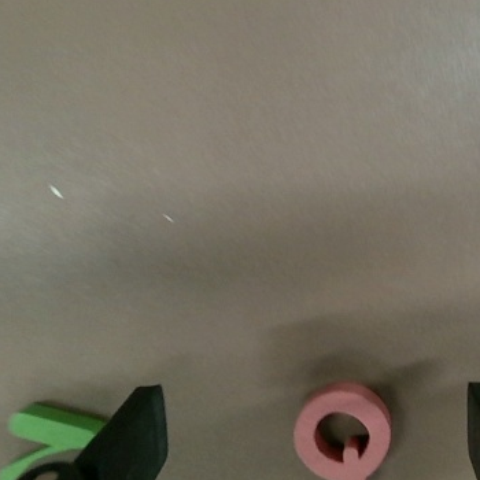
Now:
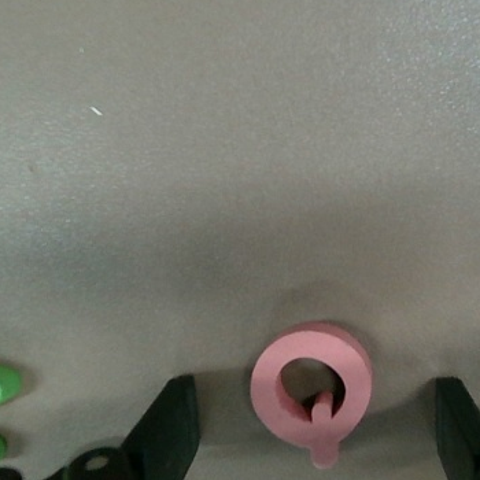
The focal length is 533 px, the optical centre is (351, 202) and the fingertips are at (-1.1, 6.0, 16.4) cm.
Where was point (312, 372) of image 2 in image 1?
[343, 426]
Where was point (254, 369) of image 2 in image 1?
[296, 423]
